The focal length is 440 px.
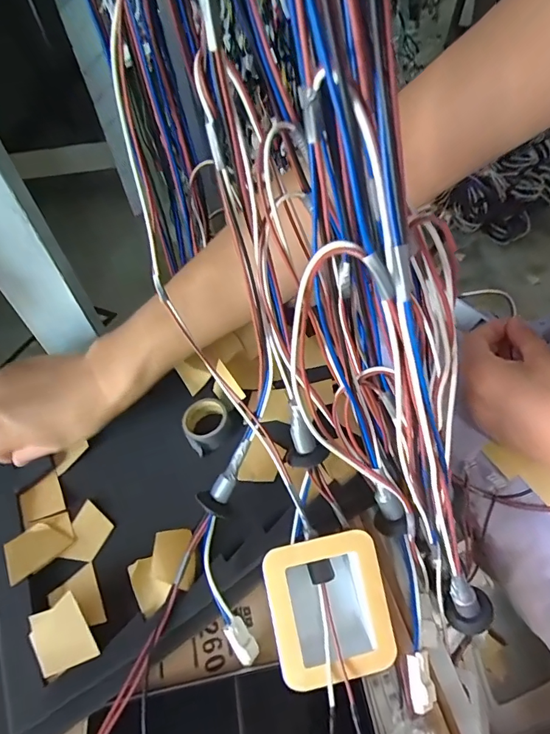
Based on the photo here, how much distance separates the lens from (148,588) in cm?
29.7

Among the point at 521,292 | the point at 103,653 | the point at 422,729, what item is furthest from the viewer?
the point at 521,292

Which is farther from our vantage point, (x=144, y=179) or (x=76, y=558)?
(x=76, y=558)

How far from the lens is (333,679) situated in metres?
0.25

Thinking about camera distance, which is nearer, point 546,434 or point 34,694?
point 34,694

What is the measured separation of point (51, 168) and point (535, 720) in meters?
1.99

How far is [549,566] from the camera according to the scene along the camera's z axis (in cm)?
34.4

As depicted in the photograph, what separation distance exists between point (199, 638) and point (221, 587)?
3.7 cm

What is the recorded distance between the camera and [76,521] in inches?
13.11

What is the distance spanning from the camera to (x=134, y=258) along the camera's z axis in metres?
1.94

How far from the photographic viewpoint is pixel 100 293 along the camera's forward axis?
1.90 meters

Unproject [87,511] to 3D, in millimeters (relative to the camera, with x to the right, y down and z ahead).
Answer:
(-143, 110, 336)

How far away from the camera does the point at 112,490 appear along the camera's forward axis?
34.5 cm

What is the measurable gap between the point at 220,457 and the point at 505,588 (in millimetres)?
272

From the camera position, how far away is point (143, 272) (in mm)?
1975

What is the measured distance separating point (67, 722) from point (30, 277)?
291 mm

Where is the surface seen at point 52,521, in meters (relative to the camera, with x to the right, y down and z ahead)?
(-0.169, 0.117, 0.334)

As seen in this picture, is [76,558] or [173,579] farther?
[76,558]

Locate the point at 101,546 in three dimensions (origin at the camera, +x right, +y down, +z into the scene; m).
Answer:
(-0.126, 0.131, 0.321)

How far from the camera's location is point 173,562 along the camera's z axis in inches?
11.41

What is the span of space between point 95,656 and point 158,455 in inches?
5.47

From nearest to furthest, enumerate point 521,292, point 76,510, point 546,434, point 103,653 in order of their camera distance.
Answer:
point 103,653
point 546,434
point 76,510
point 521,292

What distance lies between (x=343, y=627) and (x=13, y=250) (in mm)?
338
